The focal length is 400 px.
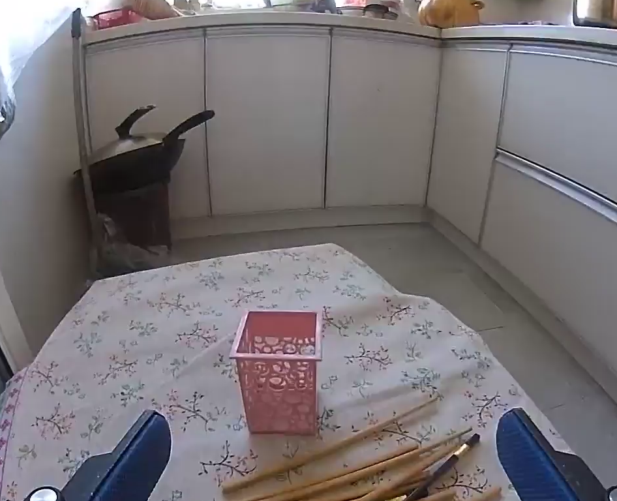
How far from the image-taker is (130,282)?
61.8cm

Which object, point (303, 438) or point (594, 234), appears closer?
point (303, 438)

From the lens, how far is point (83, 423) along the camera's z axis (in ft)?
1.17

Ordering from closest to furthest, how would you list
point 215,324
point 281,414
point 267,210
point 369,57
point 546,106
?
point 281,414, point 215,324, point 546,106, point 369,57, point 267,210

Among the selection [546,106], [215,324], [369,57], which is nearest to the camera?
[215,324]

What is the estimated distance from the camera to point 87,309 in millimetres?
546

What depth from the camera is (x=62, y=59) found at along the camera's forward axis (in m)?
0.90

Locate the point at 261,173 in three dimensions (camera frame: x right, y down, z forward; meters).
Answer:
(-0.162, -0.264, 1.356)

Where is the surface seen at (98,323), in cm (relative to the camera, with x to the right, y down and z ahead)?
(-30.1, 9.5, 51.3)

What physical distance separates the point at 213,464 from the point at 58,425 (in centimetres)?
19.1

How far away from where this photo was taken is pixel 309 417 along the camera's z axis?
13.78 inches

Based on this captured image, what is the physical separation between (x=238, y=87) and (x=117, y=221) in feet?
1.83

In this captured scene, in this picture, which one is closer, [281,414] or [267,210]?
[281,414]

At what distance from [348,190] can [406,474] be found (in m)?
1.22

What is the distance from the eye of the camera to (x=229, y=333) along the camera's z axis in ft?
1.62

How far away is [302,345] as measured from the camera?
38.4 centimetres

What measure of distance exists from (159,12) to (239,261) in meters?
0.96

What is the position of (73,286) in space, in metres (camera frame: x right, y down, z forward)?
(-0.645, 0.077, 0.964)

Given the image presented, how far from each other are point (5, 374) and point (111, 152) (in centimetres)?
65.6

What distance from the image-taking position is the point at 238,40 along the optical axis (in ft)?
3.74

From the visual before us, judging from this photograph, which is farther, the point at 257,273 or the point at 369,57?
the point at 369,57

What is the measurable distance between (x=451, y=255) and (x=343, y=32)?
2.758ft

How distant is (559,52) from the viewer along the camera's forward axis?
0.73 meters
